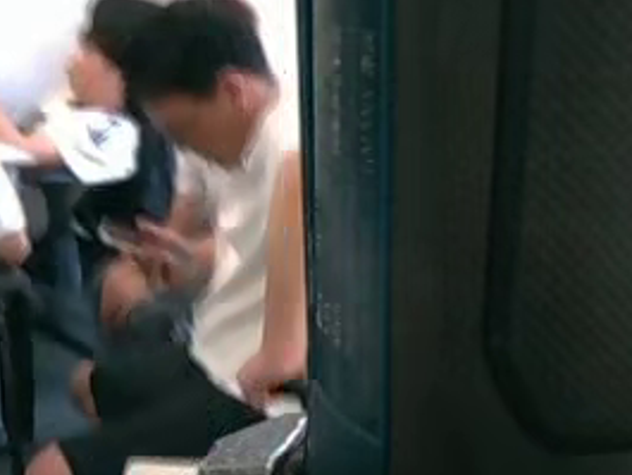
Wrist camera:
Please tell me the depth of the spot at pixel (528, 187) as seen from the camera. Report lengths in meters. Answer in JSON.
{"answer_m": 0.057}
Which is at less depth: the spot at pixel (294, 473) or the spot at pixel (549, 306)? Answer in JSON.
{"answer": "spot at pixel (549, 306)"}
Check: the spot at pixel (397, 263) nearer than 0.12 m to camera? Answer in JSON.
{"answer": true}
Measure how far the spot at pixel (523, 459) and the spot at pixel (528, 187) are from each other. Report lengths in meters. Answer in JSON.
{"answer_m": 0.019}
From where this photo was taken, how far away is the spot at pixel (435, 449) in meters? Answer in JSON.
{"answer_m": 0.063}
Range to the spot at pixel (456, 89) in meters? Answer in JSON.
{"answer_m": 0.057}
Tell me how far into the scene the spot at pixel (523, 459) sits, measured from the camera. Report lengths in meters. Answer in JSON.
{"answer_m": 0.062}
